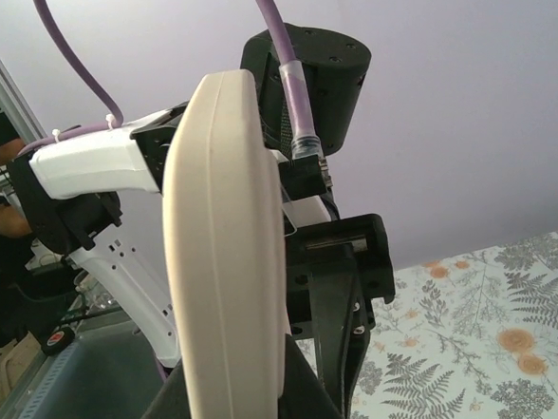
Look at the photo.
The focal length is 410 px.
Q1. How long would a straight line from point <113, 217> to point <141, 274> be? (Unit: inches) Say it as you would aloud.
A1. three inches

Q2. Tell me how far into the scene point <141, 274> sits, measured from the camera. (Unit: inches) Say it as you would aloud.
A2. nineteen inches

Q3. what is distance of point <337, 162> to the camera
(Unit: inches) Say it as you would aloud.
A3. twenty-nine inches

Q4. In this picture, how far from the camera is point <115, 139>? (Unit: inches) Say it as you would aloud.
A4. thirteen inches

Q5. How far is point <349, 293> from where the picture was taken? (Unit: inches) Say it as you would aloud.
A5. seven inches

